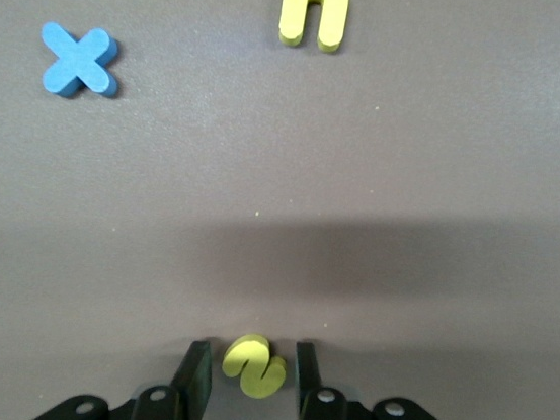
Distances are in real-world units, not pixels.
Estimate the distance that separates the spot at pixel [507, 132] and the spot at pixel [224, 199]. No need to be exact.
114mm

Estimate the distance that separates the spot at pixel [18, 356] and the spot at pixel [333, 316]. No need to be exact.
133mm

Estimate the distance that separates the spot at pixel [37, 141] and the spot at pixel [421, 320]. No need to be exact.
169mm

depth of the spot at pixel [421, 320]
No need to be exact.
159mm

